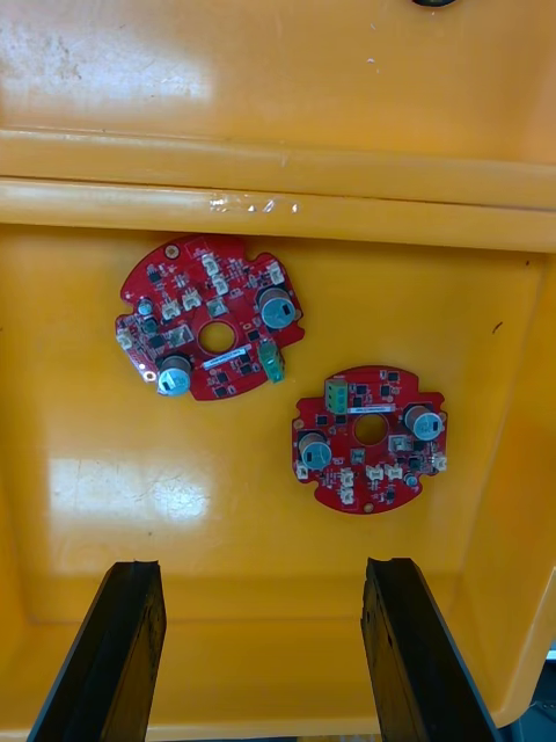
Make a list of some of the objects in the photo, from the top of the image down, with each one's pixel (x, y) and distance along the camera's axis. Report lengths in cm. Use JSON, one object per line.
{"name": "yellow plastic bin", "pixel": [397, 157], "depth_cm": 15.9}
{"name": "red circuit board", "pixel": [185, 284], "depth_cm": 22.1}
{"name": "red circuit board", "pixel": [350, 475], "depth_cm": 26.3}

